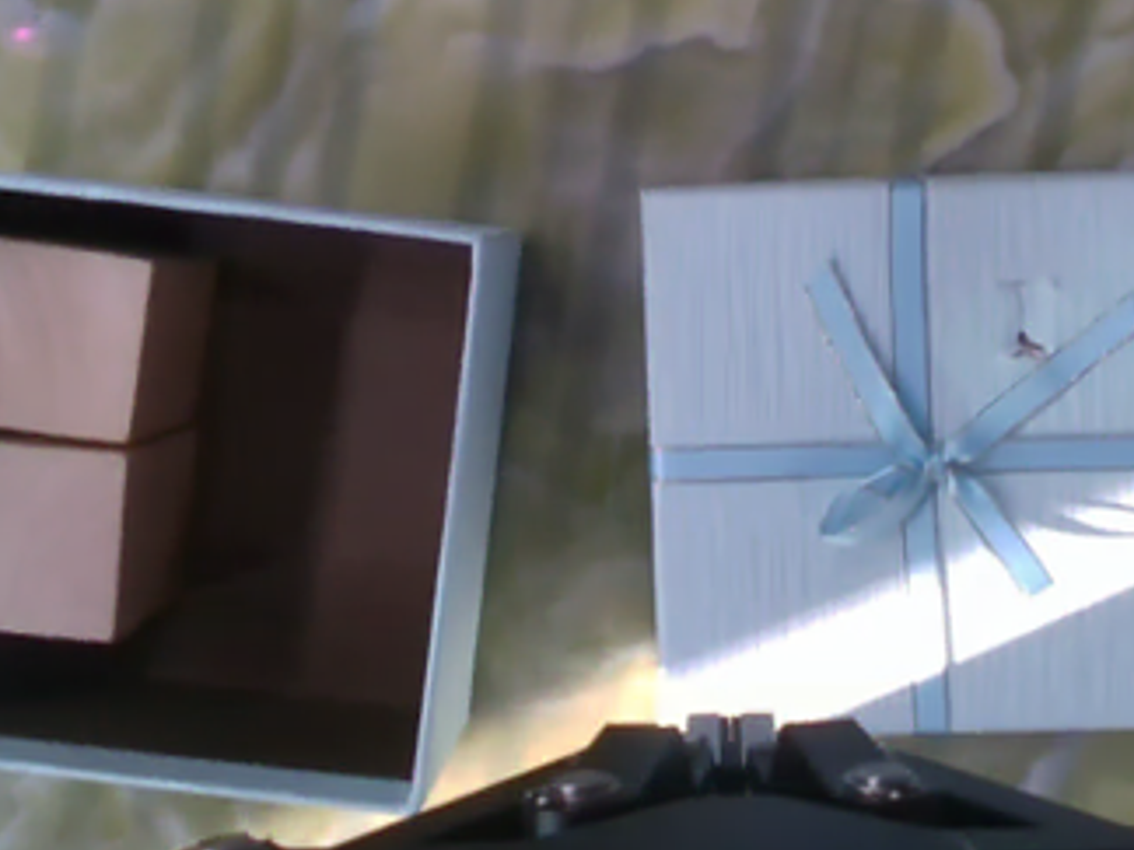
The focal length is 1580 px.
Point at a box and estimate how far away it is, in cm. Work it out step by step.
Location: (281, 690)
Edge pixels: (136, 782), (200, 198)
Size in the image = √((200 - 136)² + (782 - 198)²) = 587 px
Physical size ≈ 15.2 cm
Distance = focal length × physical size / size in the image = 1580 × 15.2 / 587 = 40.9 cm
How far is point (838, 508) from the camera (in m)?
0.403
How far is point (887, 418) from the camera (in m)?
0.401
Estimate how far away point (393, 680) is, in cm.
44.2
